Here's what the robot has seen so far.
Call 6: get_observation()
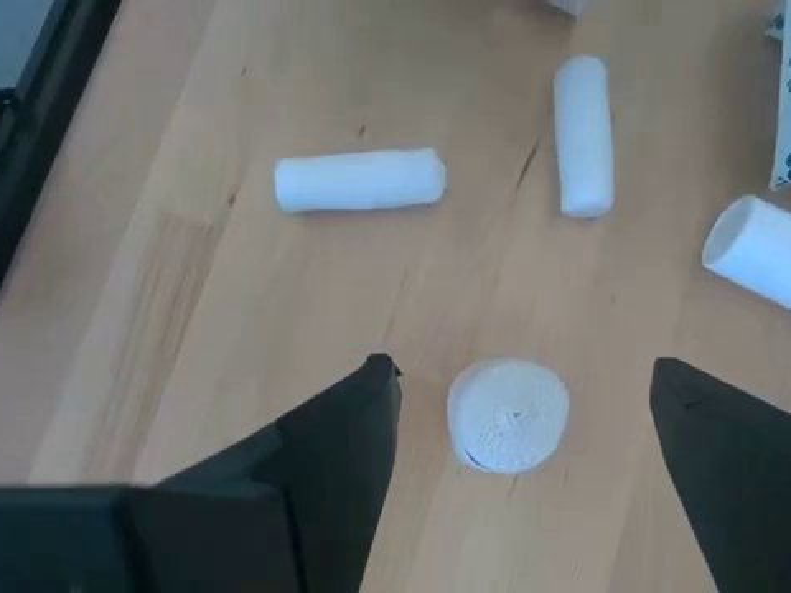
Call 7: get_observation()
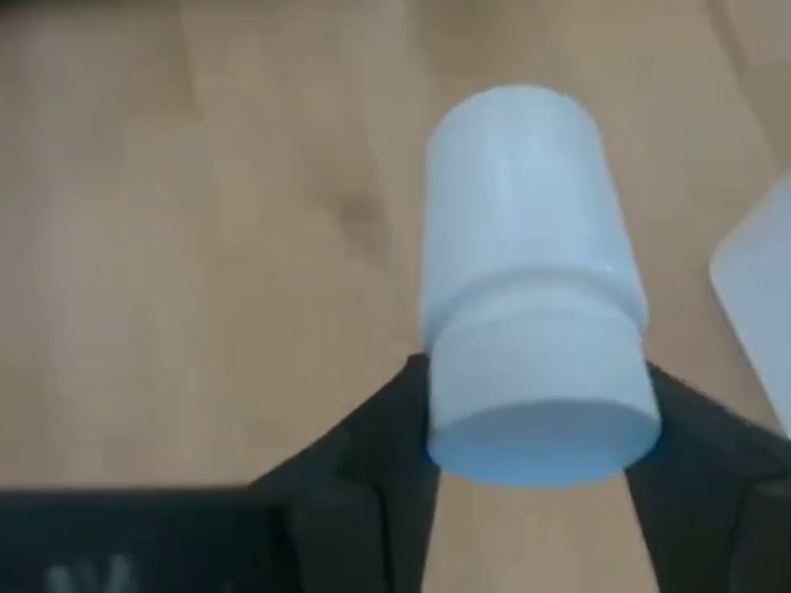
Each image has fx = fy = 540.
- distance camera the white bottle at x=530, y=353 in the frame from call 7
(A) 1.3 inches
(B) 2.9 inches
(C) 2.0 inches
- B
